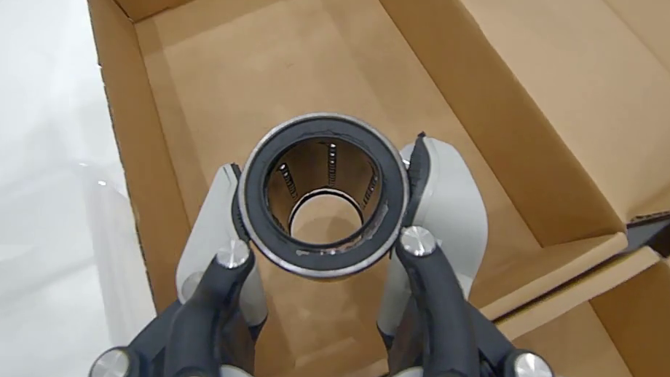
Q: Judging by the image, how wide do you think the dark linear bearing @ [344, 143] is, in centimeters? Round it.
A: 5
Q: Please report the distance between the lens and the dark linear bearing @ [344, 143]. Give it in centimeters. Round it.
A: 11
